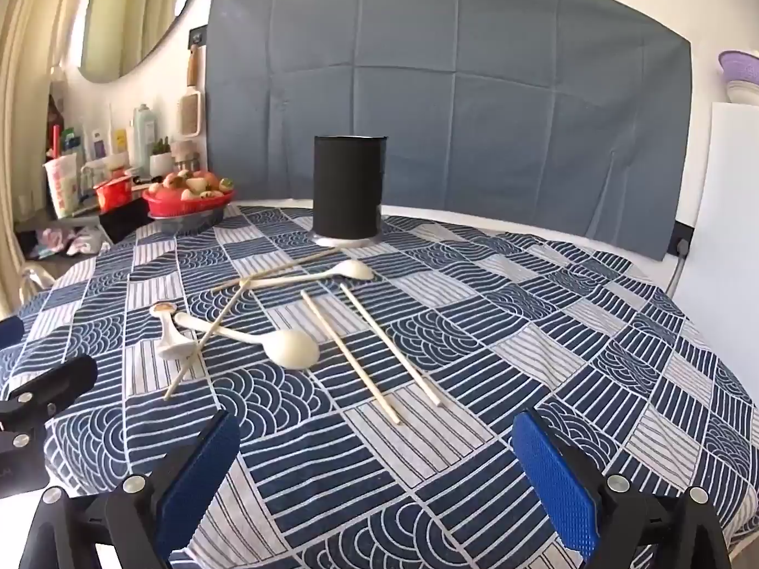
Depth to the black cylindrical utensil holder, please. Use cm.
Roughly 42.0 centimeters.
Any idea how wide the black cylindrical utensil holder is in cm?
Roughly 9.8 centimeters.
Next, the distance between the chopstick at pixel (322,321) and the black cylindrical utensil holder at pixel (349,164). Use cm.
Roughly 24.0 centimeters.
